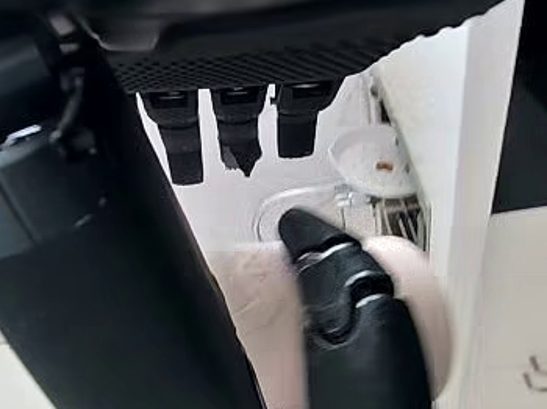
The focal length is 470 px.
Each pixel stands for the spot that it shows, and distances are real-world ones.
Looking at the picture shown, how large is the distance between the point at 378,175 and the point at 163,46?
76.0 centimetres

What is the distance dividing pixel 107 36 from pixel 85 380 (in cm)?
5.3

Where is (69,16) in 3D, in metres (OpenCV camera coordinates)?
(-0.026, -0.024, 0.057)

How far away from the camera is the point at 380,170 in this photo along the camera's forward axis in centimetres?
81.6

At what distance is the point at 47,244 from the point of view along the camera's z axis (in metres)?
0.062

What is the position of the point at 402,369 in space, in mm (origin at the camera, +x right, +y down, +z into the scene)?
(37, 49, 149)

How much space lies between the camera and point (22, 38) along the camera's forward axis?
56 millimetres

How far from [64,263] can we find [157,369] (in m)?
0.025

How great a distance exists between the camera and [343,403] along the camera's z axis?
0.154 meters

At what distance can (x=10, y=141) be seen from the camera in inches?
2.29

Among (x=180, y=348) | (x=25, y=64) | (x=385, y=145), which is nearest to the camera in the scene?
(x=25, y=64)

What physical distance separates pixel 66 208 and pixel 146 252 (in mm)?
15

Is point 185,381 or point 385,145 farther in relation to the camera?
point 385,145

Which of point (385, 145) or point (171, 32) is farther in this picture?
point (385, 145)

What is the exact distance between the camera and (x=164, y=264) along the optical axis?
2.96 inches

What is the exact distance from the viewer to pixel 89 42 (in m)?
0.063

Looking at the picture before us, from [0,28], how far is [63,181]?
21mm

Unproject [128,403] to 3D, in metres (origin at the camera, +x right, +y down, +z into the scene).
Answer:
(-0.024, 0.033, 0.075)

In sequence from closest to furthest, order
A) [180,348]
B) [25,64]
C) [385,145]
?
[25,64], [180,348], [385,145]

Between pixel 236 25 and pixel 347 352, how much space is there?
11.8 cm

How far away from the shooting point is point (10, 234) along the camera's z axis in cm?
6.0

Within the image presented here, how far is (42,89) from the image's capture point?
0.057 meters

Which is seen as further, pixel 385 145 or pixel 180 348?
pixel 385 145
